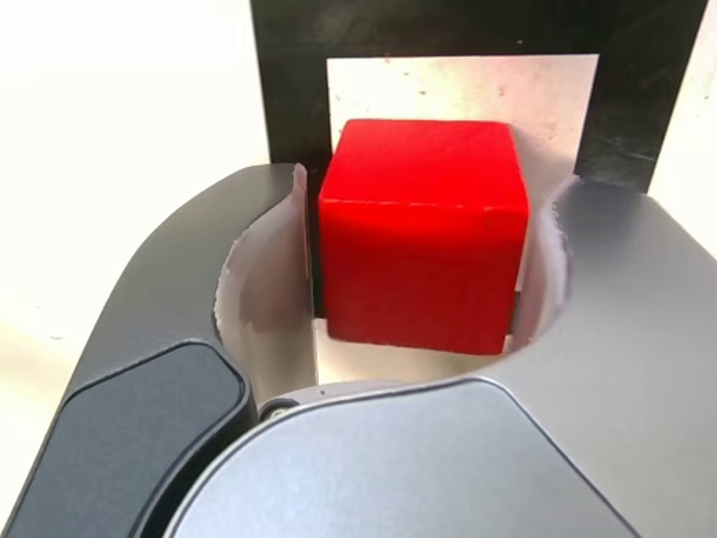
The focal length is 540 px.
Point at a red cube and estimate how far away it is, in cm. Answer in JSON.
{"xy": [423, 208], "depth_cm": 10.2}
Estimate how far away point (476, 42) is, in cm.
12.4
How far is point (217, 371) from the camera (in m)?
0.07
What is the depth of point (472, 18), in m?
0.12
